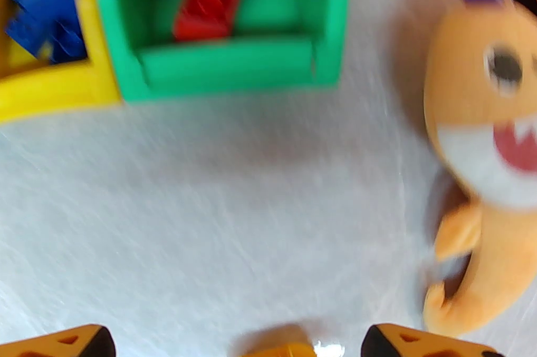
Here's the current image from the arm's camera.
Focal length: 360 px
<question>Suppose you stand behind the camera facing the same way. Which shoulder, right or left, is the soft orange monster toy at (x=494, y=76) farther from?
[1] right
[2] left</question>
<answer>[2]</answer>
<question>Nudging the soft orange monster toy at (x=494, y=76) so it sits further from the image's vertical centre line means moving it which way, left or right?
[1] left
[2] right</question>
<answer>[2]</answer>
